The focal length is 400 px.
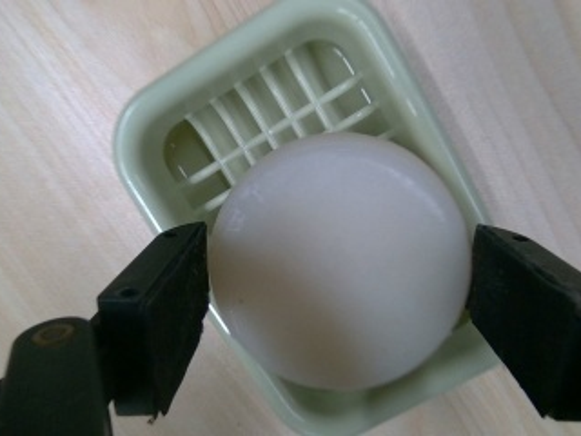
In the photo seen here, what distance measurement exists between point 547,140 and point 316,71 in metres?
0.084

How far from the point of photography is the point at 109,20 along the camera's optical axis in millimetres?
135

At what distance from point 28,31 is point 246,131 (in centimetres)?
8.7

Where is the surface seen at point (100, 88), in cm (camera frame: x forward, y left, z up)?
(13.9, 6.7, 4.6)

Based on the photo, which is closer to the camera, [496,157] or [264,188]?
[264,188]

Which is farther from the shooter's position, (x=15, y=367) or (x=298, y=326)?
(x=298, y=326)

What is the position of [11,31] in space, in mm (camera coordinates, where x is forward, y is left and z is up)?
(138, 96, 64)

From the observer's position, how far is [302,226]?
0.075 metres

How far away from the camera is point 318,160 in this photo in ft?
0.243

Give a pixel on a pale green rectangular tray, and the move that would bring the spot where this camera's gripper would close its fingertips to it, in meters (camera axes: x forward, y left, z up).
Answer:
[133, 137], offset (-0.004, 0.054, 0.028)

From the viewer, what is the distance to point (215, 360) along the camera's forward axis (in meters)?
0.157

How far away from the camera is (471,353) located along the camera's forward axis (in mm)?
118

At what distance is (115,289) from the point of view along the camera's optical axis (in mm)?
68

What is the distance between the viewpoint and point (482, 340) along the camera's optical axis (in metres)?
0.119

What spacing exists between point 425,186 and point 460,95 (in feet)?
0.251

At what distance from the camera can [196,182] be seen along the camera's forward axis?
12.6cm

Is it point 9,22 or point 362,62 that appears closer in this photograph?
point 362,62

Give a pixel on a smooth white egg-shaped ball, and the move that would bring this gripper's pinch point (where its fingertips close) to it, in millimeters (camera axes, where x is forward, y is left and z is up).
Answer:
(338, 260), offset (-36, 2, -2)

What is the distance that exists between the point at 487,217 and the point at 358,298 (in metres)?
0.037
